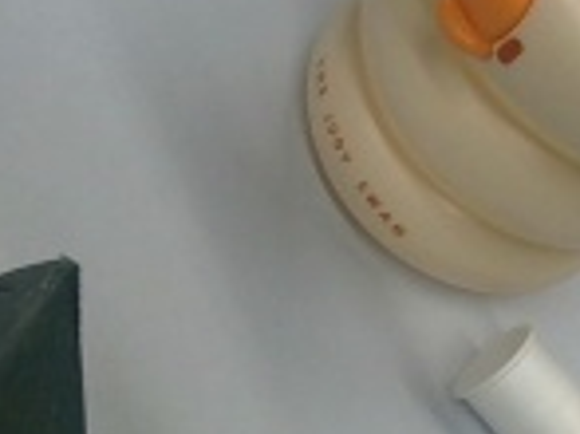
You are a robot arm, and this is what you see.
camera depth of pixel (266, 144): 24.0cm
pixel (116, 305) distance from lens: 20.4cm
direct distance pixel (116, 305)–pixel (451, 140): 8.7cm
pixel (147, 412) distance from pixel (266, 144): 8.3cm
